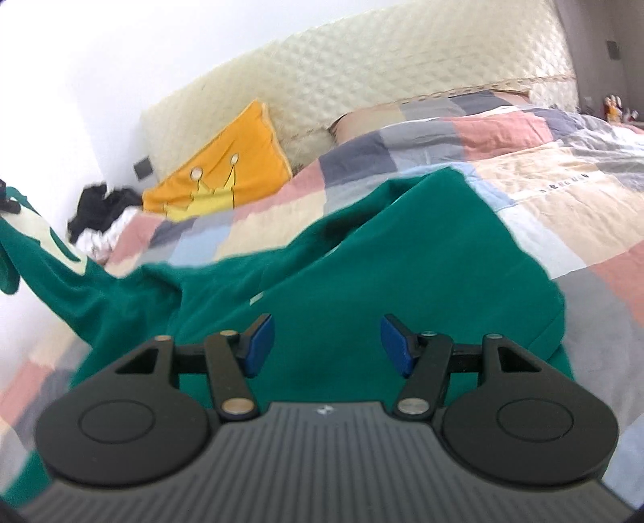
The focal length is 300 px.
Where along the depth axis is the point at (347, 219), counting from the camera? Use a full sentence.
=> The point at (347, 219) has a depth from the camera of 0.346 m.
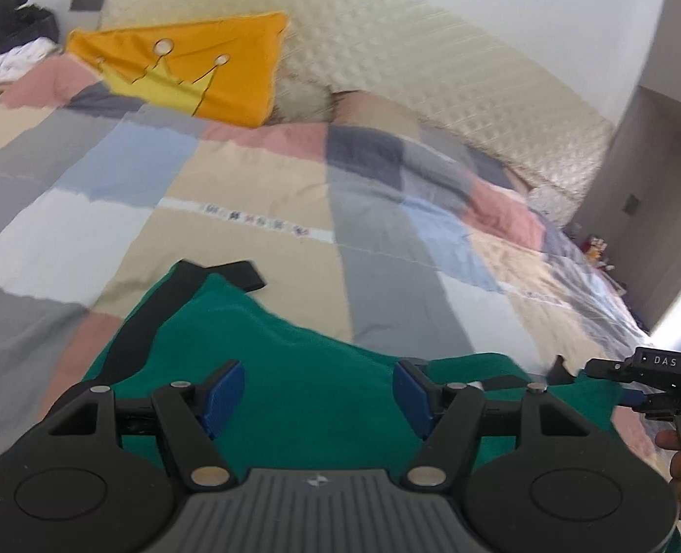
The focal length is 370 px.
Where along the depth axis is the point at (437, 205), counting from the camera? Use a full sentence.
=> The point at (437, 205) has a depth from the camera of 0.771 m.
